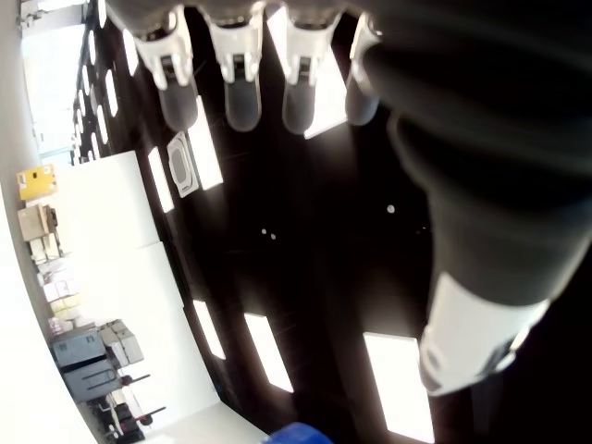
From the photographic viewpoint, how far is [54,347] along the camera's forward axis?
10.889ft
